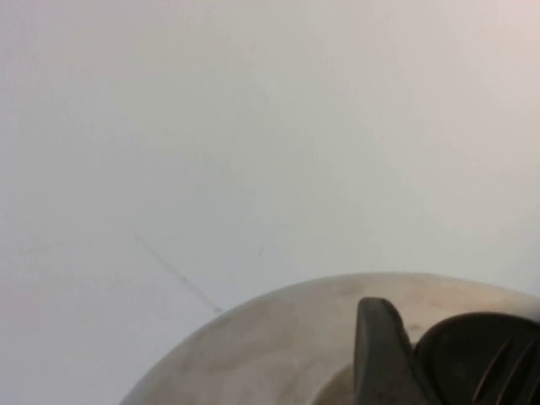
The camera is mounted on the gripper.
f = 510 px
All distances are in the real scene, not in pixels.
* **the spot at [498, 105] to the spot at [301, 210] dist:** 18.0 cm
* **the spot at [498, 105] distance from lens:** 41.0 cm
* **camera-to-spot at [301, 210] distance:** 39.0 cm
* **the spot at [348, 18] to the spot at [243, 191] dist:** 14.3 cm
